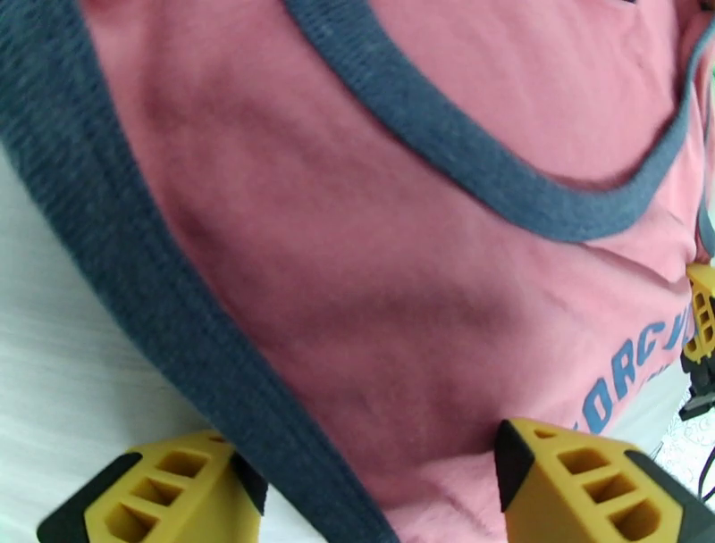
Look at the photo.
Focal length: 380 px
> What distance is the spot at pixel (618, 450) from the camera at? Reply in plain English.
Along the camera's viewing axis, the spot at pixel (618, 450) is 6.1 centimeters out.
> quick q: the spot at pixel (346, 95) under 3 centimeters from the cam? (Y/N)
N.
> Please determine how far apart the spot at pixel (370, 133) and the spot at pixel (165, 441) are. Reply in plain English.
The Euclidean distance from the spot at pixel (370, 133) to the spot at pixel (165, 441) measures 8.2 centimeters.
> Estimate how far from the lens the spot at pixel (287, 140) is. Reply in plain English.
The depth of the spot at pixel (287, 140) is 6.7 centimeters.
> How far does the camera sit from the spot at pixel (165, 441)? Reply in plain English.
Looking through the camera, the spot at pixel (165, 441) is about 6.8 centimeters away.
